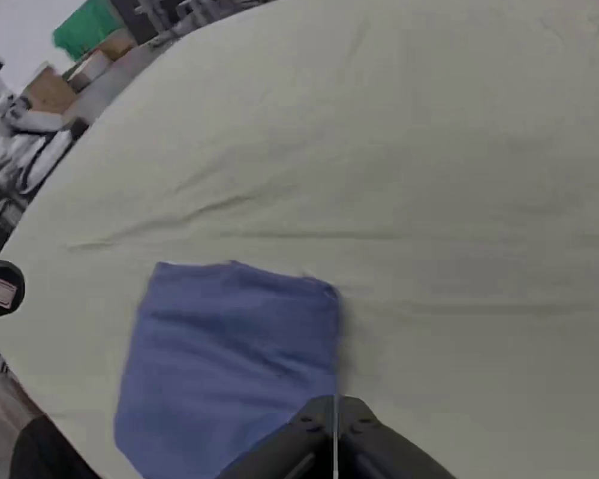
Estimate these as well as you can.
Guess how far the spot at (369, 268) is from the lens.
Roughly 30.8 centimeters from the viewpoint.
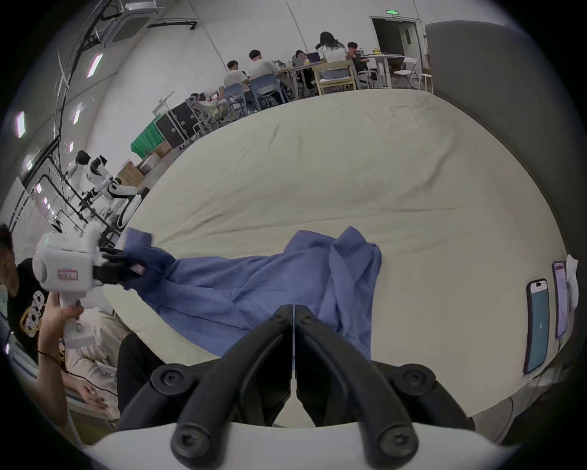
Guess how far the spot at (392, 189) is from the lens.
Roughly 30.1 centimeters from the viewpoint.
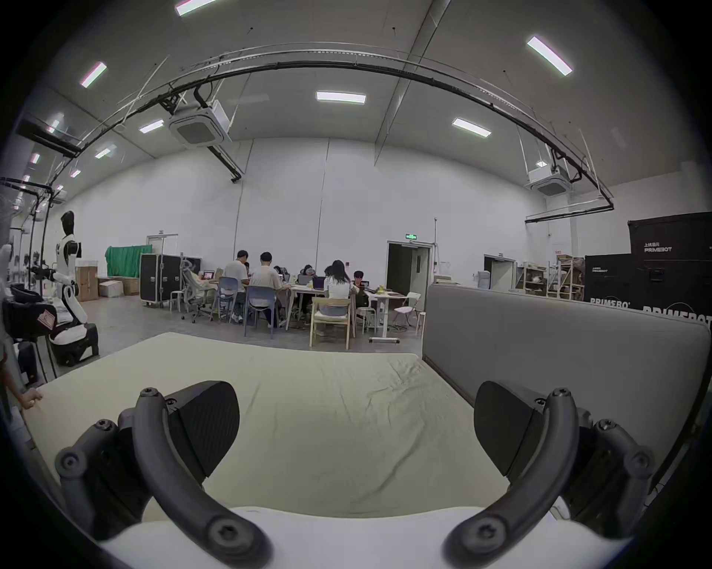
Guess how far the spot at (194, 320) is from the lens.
Roughly 325.9 centimeters from the viewpoint.
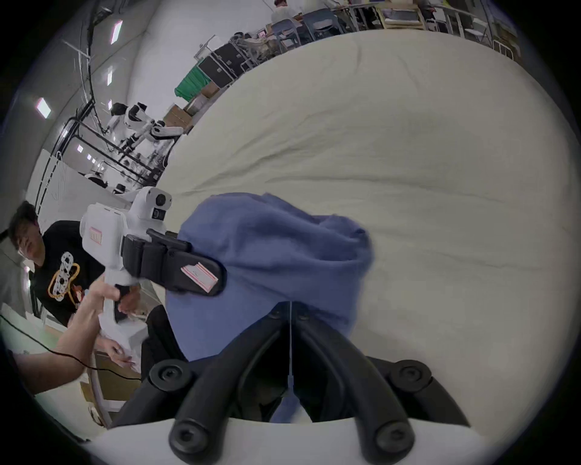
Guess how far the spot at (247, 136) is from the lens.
Roughly 36.4 centimeters from the viewpoint.
